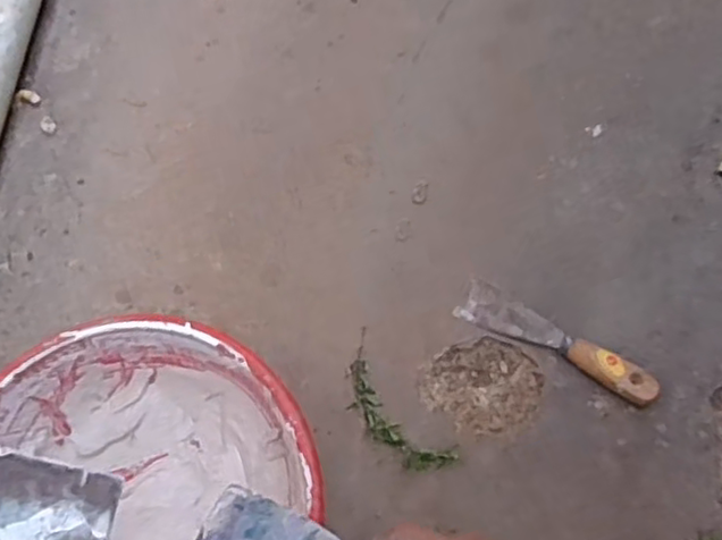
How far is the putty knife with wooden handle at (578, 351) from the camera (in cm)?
59.6
